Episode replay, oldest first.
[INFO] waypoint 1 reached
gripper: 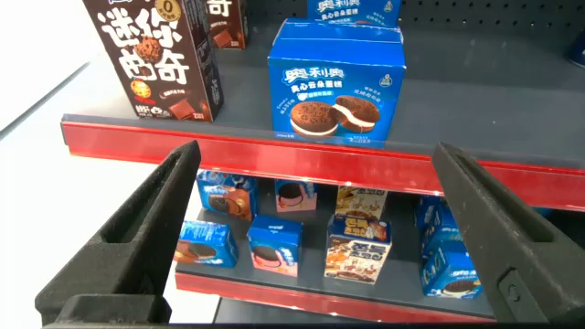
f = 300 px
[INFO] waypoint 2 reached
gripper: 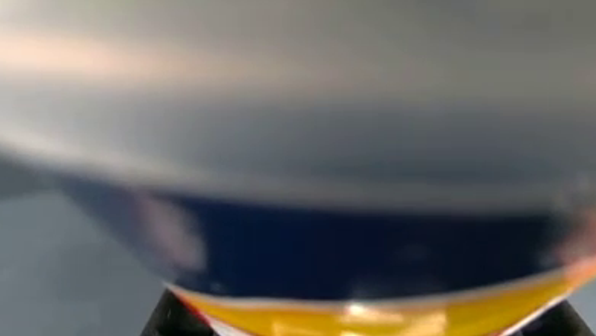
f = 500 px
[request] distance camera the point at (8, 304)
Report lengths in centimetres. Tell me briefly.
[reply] Approximately 20.1 cm.
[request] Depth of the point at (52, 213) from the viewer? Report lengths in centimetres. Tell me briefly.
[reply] It's roughly 21.8 cm from the lens.
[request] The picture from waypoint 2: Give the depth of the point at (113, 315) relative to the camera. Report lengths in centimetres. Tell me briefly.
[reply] 19.7 cm or so.
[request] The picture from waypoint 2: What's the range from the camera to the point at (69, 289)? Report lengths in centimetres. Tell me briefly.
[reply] It's 20.2 cm away.
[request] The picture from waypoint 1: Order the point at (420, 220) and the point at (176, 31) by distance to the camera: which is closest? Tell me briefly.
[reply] The point at (176, 31) is in front.
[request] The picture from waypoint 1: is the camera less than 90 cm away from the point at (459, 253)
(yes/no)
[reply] Yes
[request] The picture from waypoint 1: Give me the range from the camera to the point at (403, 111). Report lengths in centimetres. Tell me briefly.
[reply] 33.3 cm from the camera.
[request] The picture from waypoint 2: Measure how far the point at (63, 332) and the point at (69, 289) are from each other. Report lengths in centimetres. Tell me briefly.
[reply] It comes to 1.7 cm.
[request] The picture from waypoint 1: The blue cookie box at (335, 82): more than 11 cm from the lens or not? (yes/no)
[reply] Yes
